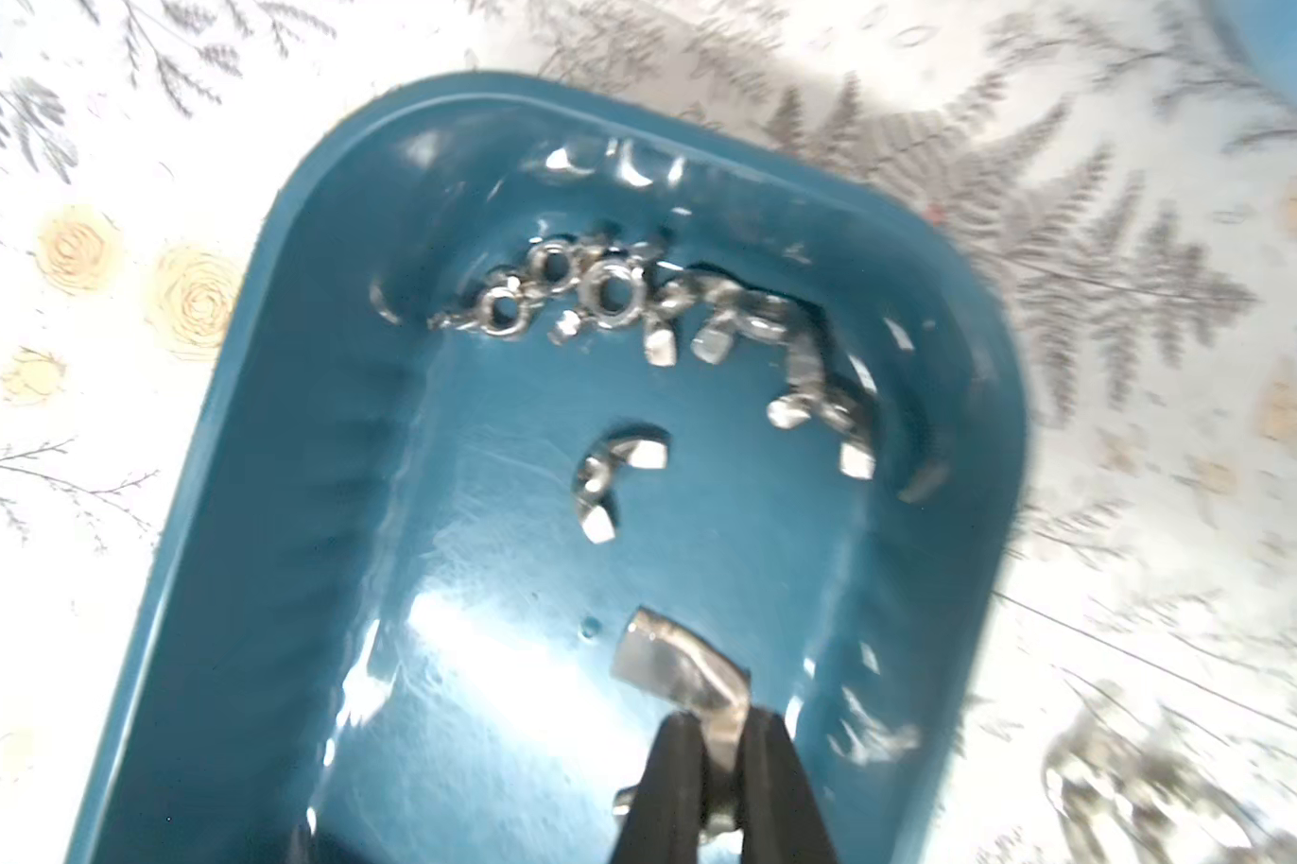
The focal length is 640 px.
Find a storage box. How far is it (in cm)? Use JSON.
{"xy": [252, 555], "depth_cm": 15.2}
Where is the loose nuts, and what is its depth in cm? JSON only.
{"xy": [655, 305], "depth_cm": 18.4}
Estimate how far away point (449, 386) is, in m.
0.19
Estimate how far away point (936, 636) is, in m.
0.14
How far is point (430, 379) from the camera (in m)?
0.19
